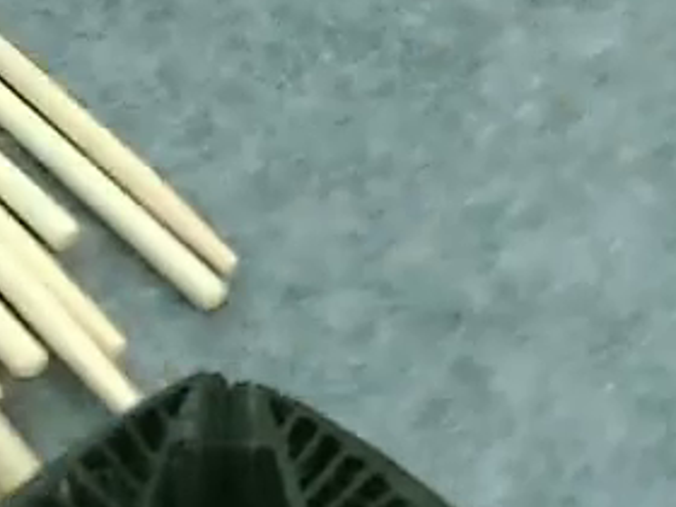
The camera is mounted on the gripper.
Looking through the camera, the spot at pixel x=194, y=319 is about 19.4 cm away.
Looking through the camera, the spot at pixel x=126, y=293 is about 19.5 cm away.
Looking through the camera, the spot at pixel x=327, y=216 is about 20.5 cm away.
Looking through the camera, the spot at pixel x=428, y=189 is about 20.9 cm away.
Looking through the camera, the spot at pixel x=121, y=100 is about 21.1 cm away.
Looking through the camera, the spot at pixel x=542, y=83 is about 22.3 cm away.
